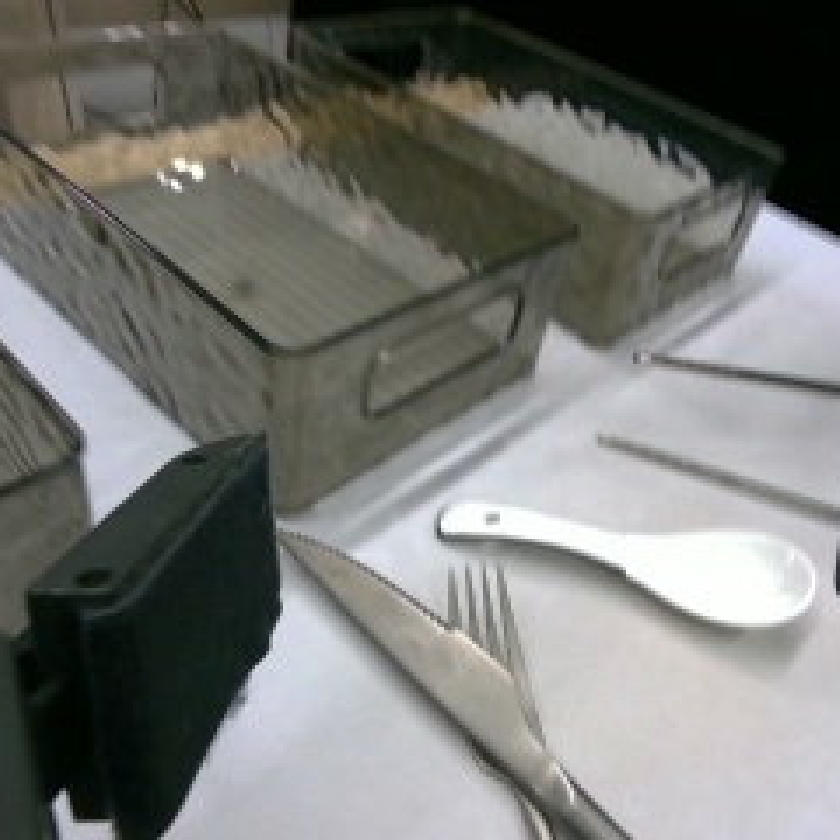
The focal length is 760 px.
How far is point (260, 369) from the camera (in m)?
0.23
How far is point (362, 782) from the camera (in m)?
0.21
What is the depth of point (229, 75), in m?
0.43
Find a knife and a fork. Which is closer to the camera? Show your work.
Knife: pixel (467, 680), depth ≈ 23.2 cm
Fork: pixel (470, 617), depth ≈ 25.6 cm
Comparison: 23.2 < 25.6
Answer: knife
